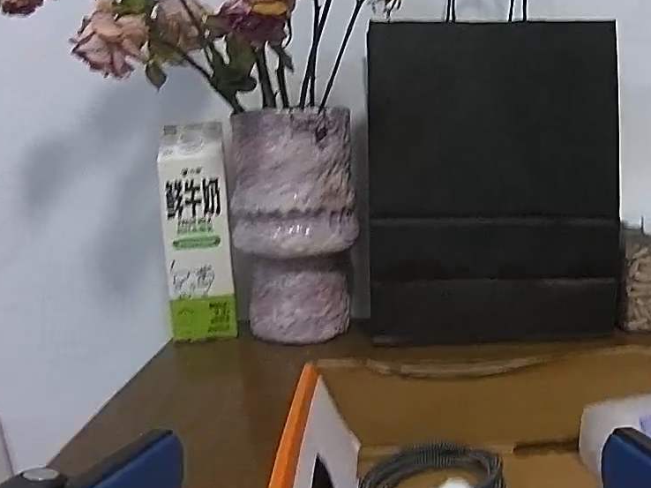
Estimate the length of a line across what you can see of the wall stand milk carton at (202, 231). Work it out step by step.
Real size ≈ 7.2 cm
Opposite edges: (163, 234), (229, 229)
Size in the image = √((229 - 163)² + (234 - 229)²) = 66 px
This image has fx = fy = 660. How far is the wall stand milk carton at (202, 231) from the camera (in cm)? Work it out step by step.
Depth = focal length × real size / size in the image = 660 × 7.2 / 66 = 72.0 cm
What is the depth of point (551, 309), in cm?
66.3
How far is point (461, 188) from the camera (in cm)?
65.0
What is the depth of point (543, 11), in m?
0.712
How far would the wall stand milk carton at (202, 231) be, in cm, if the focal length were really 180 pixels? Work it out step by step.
Depth = focal length × real size / size in the image = 180 × 7.2 / 66 = 19.6 cm
